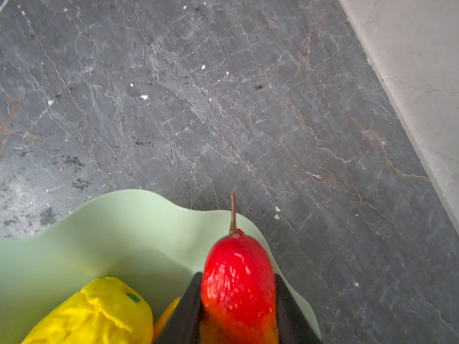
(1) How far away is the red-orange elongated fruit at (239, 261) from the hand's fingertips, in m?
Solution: 0.029 meters
